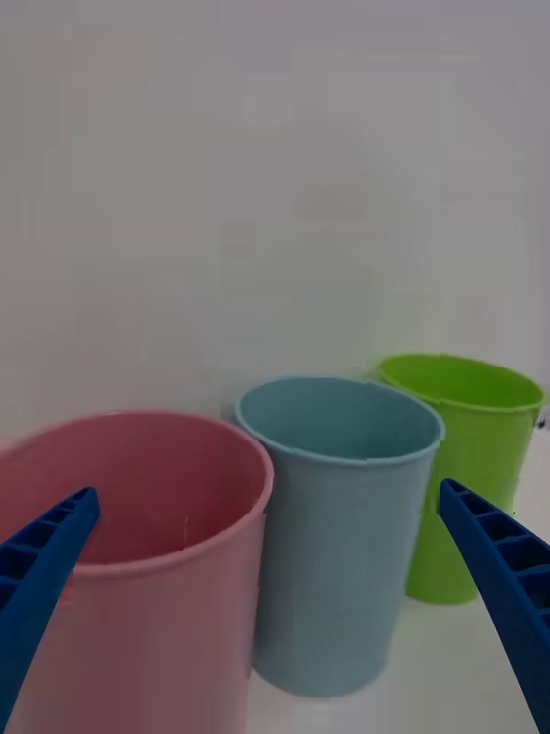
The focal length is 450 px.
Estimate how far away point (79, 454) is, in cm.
31.3
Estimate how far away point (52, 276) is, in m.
0.296
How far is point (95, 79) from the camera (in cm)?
27.7
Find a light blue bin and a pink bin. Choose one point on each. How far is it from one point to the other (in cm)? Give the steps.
Light blue bin: pixel (344, 508), depth ≈ 29.8 cm
Pink bin: pixel (163, 610), depth ≈ 20.5 cm
Difference in the image plane ≈ 9.9 cm
Depth difference = 29.8 − 20.5 = 9.3 cm
Total distance = √(difference in the image plane² + depth difference²) = √(9.9² + 9.3²) = 13.6 cm
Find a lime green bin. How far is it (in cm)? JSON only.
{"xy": [489, 424], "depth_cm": 38.9}
